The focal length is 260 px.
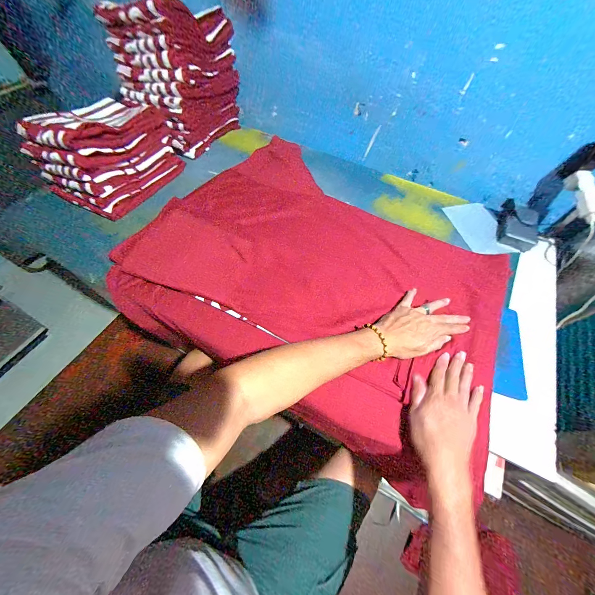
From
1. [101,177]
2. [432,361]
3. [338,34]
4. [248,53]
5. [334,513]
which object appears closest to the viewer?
[432,361]

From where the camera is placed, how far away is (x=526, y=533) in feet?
2.683

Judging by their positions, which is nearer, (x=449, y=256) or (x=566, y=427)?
(x=449, y=256)

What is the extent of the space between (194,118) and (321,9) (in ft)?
1.367

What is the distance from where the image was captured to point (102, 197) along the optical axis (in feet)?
1.975

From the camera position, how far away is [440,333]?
0.459 meters

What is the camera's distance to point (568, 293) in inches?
25.03

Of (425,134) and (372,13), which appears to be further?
(425,134)

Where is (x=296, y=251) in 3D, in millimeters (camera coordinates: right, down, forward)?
(-2, -108, 598)

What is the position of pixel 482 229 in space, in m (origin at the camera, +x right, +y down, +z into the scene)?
(0.466, -0.171, 0.650)

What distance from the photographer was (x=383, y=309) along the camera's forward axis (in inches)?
19.63

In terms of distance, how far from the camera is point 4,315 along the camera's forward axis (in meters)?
0.554

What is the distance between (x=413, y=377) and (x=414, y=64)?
70.5cm

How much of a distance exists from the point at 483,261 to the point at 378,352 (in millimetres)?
367

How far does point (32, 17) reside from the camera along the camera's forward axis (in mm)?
814

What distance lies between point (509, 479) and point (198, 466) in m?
1.073

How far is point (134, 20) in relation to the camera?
587 millimetres

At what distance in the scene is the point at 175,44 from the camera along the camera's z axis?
59.6cm

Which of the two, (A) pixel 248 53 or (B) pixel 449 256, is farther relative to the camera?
(A) pixel 248 53

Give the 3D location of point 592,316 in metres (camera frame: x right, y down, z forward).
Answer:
(0.804, 0.052, 0.700)

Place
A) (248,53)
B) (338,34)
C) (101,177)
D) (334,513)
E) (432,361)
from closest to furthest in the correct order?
1. (432,361)
2. (334,513)
3. (101,177)
4. (338,34)
5. (248,53)

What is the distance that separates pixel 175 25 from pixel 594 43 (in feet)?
2.793

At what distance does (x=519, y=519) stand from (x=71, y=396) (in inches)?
53.08
